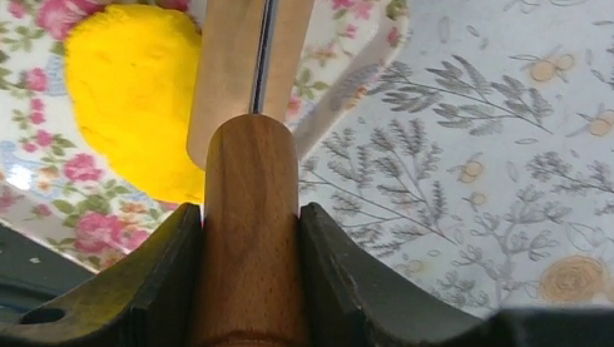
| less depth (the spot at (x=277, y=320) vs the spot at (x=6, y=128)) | spot at (x=277, y=320) |
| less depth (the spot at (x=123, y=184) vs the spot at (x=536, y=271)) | spot at (x=123, y=184) |
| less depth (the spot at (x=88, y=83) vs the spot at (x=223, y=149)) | spot at (x=223, y=149) |
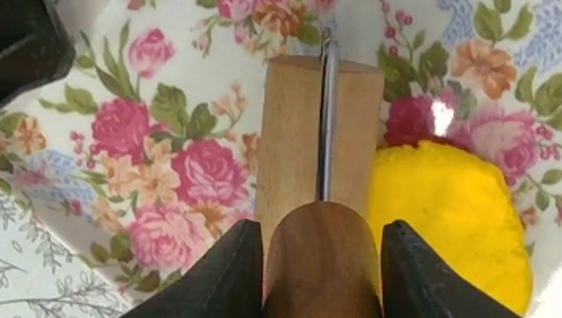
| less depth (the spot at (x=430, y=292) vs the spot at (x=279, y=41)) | spot at (x=430, y=292) |
